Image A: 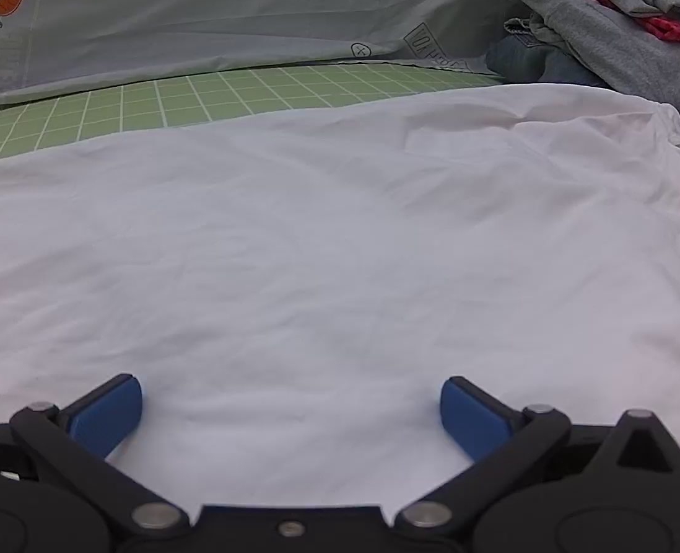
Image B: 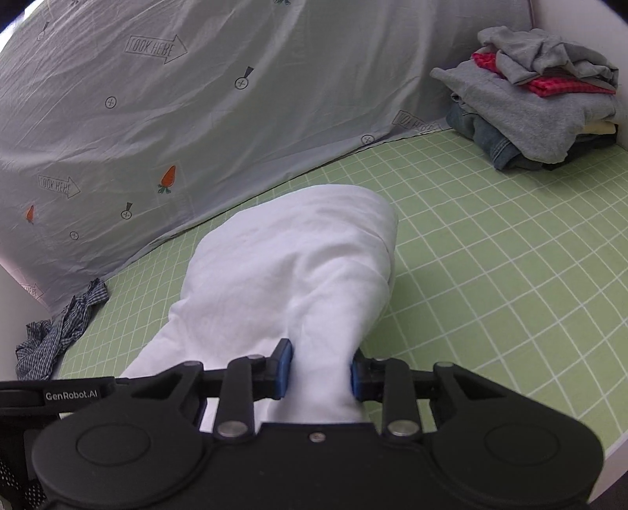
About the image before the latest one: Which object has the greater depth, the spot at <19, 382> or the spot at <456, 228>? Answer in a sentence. I think the spot at <456, 228>.
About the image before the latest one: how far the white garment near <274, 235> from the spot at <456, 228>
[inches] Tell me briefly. Estimated: 3.4 in.
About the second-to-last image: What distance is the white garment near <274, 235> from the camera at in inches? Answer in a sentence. It's 8.0 in away.
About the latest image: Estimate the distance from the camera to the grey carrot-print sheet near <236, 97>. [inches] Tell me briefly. 19.5 in, roughly.
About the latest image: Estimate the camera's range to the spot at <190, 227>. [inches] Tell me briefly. Roughly 24.6 in from the viewpoint.
